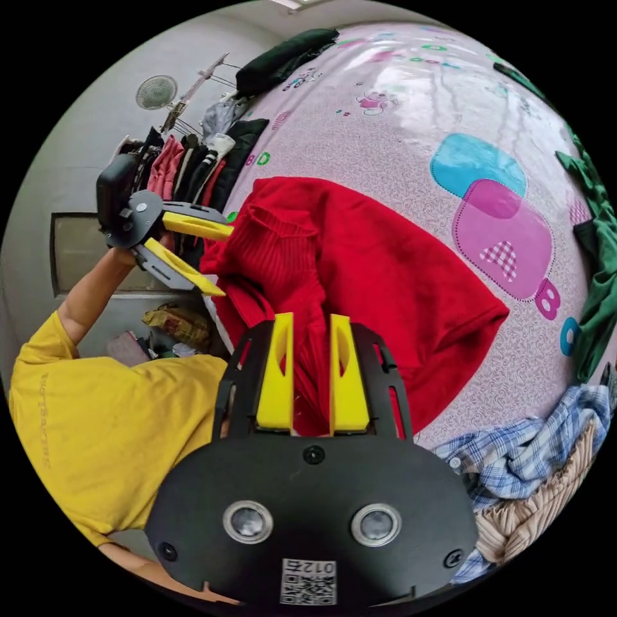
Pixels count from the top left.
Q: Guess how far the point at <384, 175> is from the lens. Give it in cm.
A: Somewhere near 18.5 cm.
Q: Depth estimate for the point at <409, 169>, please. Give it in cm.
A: It's 16.4 cm away.
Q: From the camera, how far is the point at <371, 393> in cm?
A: Looks like 6.9 cm.
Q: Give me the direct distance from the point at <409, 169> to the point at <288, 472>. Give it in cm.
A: I get 29.8 cm.
